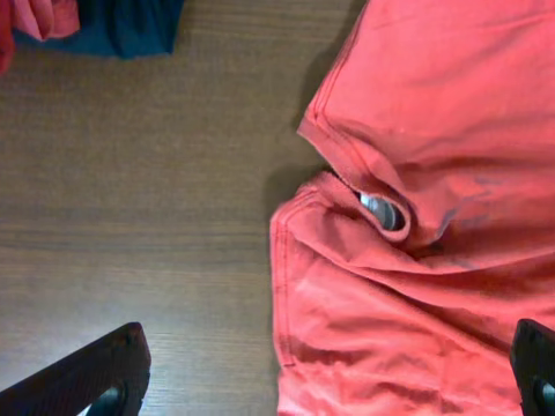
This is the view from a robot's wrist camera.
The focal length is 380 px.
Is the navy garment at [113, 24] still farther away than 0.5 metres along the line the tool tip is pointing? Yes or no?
No
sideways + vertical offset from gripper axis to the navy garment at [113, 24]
It's 0.147 metres left and 0.073 metres up in the gripper's frame.
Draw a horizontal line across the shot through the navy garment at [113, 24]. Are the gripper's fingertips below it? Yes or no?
Yes.
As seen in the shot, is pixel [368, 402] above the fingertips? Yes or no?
No.
